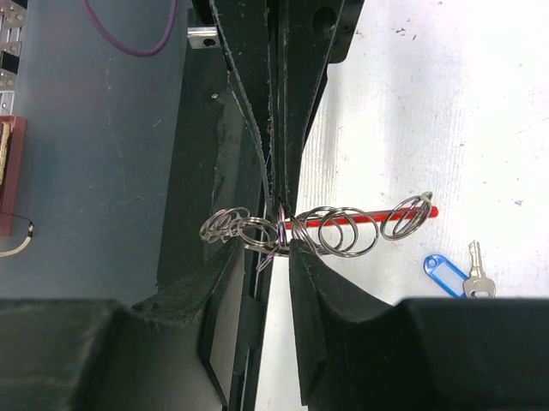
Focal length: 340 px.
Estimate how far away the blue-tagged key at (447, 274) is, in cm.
31.2
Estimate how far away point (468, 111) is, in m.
0.310
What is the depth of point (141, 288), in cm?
44.2
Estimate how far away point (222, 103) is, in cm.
41.5
